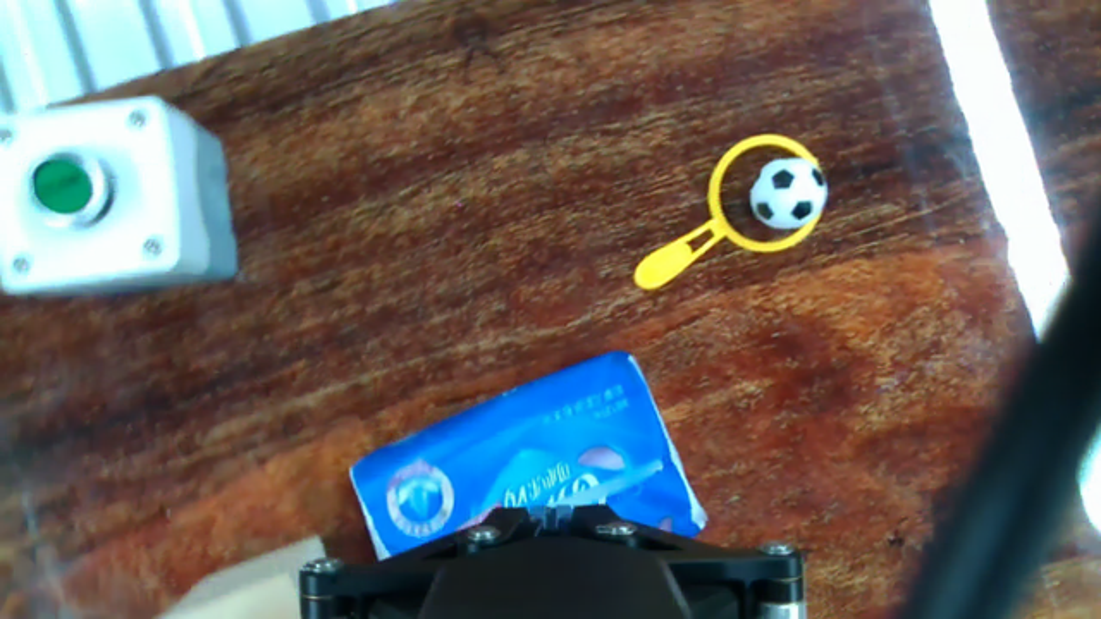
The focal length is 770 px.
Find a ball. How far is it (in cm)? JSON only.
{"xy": [792, 195], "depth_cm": 37.9}
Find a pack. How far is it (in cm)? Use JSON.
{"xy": [515, 465], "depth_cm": 35.3}
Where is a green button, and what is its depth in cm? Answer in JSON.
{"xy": [61, 184], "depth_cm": 31.1}
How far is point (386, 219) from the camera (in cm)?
40.0
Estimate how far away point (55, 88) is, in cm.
39.1
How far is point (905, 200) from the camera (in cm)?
41.7
